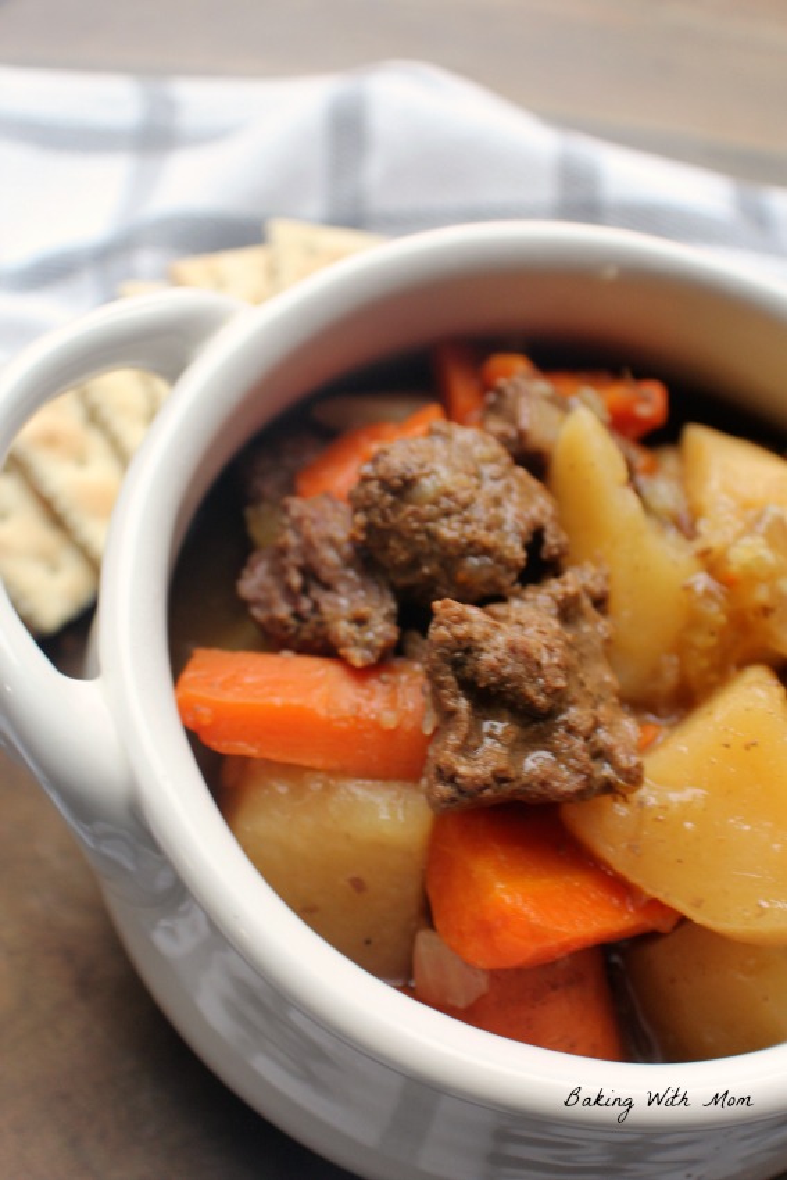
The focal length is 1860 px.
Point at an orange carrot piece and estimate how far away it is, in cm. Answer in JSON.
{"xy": [308, 710], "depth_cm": 23.8}
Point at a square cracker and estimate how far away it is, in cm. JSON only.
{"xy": [71, 469], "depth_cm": 31.2}
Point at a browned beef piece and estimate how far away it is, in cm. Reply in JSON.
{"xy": [526, 700], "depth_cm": 22.6}
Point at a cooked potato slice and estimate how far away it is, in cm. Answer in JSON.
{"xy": [625, 557], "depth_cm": 25.0}
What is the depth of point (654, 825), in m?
0.229
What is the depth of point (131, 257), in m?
0.348
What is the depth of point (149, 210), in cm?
35.3
